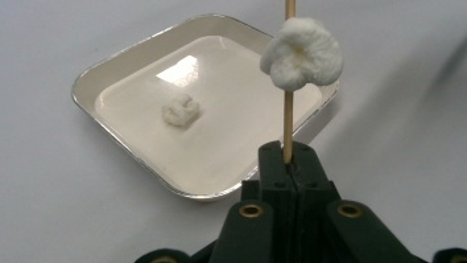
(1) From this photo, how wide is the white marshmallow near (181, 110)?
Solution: 0.9 in
